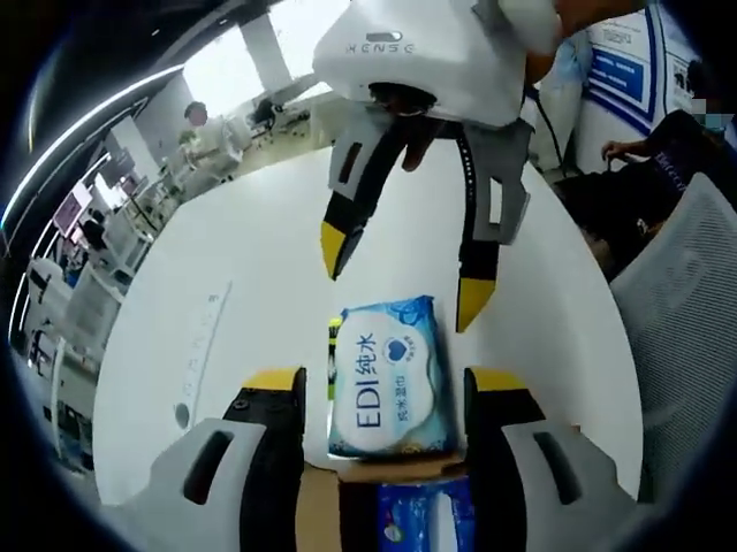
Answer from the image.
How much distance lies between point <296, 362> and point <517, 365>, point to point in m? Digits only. 0.238
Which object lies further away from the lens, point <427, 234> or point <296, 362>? point <427, 234>
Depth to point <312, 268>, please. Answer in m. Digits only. 0.339
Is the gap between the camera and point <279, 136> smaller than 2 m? nope
